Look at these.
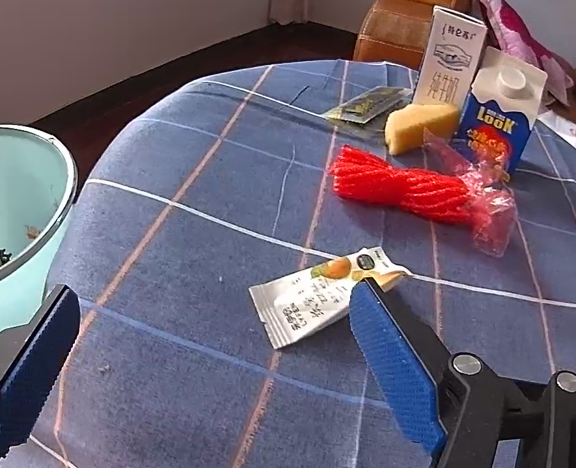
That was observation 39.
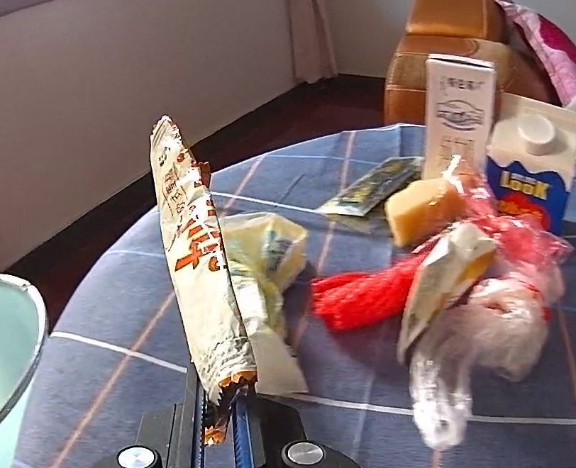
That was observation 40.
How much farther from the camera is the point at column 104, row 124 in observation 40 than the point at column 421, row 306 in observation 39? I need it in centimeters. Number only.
117.8
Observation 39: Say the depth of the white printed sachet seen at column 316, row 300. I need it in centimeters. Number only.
20.7
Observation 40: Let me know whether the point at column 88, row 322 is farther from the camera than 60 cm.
no
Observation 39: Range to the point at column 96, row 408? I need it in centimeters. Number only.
15.0
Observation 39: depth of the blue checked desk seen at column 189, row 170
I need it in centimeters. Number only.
28.2
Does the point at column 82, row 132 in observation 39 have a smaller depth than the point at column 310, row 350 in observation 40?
no
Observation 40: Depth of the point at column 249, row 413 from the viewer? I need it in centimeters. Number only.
9.1
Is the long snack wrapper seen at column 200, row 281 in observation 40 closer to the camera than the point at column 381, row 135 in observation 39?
yes
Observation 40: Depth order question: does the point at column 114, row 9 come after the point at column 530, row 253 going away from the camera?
yes
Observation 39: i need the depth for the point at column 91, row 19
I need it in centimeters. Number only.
117.9
